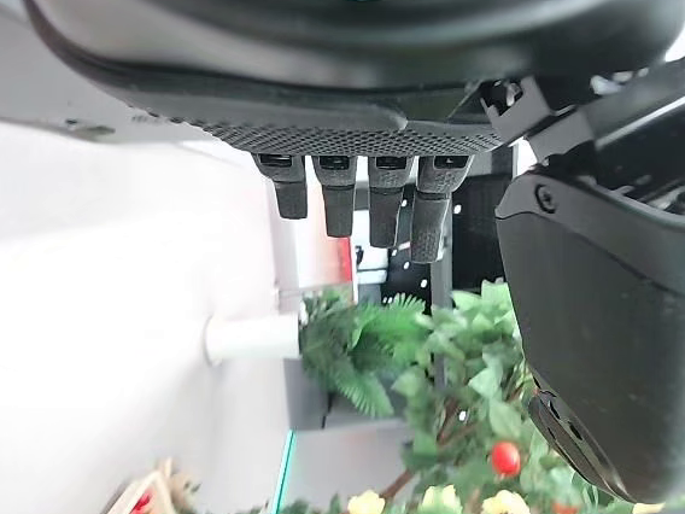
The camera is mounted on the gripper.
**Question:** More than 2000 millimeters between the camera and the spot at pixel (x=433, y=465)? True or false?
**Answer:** false

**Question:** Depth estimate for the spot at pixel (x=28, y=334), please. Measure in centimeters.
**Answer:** Estimated at 79.4 centimeters.

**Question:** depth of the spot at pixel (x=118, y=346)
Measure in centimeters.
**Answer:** Depth: 106.9 centimeters.

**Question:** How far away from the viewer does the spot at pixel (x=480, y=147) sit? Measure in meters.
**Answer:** 0.078 meters.

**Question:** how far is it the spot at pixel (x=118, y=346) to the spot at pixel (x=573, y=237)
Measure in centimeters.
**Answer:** Straight line: 123.8 centimeters.

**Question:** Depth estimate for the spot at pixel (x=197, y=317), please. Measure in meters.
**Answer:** Roughly 1.569 meters from the viewpoint.

